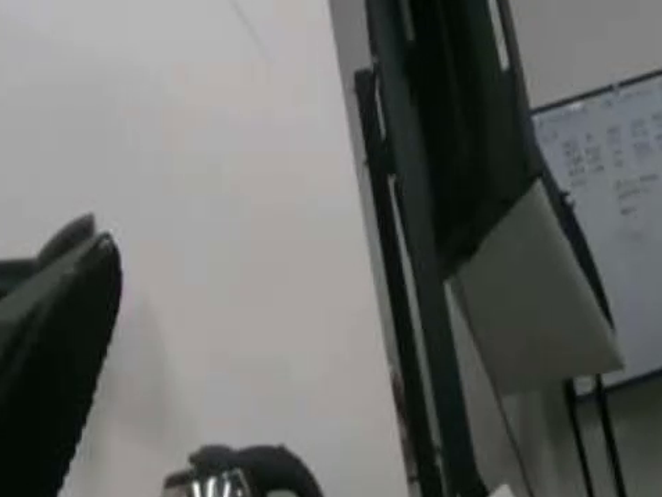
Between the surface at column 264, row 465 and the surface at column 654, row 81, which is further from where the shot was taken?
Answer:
The surface at column 654, row 81
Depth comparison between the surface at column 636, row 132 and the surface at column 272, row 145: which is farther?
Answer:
The surface at column 636, row 132
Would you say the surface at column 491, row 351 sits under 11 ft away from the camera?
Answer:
Yes
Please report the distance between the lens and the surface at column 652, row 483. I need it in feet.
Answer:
10.1 ft
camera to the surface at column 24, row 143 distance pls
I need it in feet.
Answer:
3.1 ft
